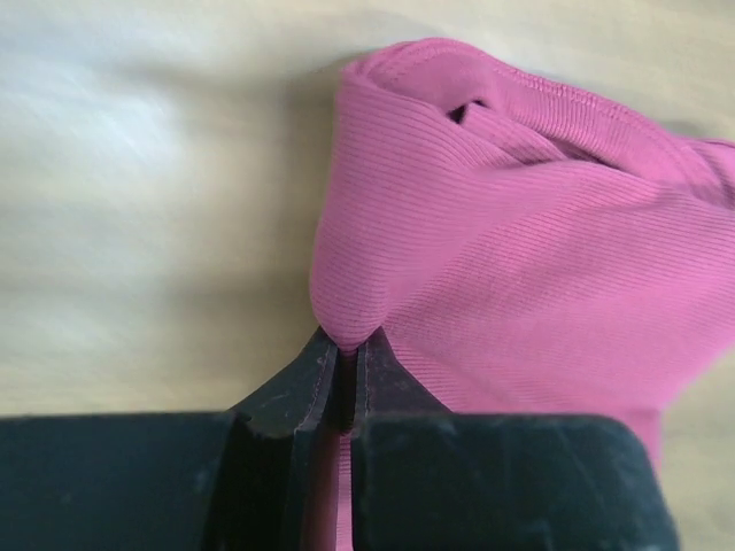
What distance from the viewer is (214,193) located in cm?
13.8

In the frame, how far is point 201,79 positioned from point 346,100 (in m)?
0.043

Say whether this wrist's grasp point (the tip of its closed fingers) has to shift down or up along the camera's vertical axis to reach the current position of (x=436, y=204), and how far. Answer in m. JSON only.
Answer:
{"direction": "up", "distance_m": 0.038}

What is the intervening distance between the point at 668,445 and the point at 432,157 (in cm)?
21.1

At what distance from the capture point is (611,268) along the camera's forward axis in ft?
0.531

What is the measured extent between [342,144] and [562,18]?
8.9 centimetres

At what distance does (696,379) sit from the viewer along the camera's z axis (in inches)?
8.61

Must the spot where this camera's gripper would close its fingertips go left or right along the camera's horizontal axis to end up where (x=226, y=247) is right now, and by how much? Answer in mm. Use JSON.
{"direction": "left", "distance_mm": 40}

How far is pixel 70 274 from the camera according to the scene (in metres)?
0.136

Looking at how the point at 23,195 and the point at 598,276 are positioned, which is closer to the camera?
the point at 23,195

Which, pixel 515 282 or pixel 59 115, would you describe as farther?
pixel 515 282

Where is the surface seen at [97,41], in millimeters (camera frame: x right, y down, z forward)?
(-73, -64, 119)

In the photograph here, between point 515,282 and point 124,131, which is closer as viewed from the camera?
point 124,131

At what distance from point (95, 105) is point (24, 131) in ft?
0.066

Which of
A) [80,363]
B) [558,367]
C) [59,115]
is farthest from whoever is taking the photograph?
[558,367]

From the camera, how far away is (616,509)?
30 millimetres

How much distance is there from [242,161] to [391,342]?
75 millimetres

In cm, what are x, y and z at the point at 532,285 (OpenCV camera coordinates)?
(5.7, 0.1, 15.7)

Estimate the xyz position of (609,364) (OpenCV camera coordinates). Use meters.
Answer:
(0.099, 0.034, 0.185)

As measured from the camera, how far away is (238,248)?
14.5 centimetres

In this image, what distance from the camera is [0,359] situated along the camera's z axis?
138mm

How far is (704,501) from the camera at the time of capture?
25.3cm

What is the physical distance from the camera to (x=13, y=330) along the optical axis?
0.448ft

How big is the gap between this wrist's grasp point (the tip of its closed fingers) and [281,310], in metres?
0.026

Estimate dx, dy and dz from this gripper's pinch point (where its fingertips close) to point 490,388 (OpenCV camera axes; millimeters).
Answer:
(53, 25, 25)

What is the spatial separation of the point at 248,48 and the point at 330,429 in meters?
0.108

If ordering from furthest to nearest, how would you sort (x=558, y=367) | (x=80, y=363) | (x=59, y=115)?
(x=558, y=367)
(x=80, y=363)
(x=59, y=115)
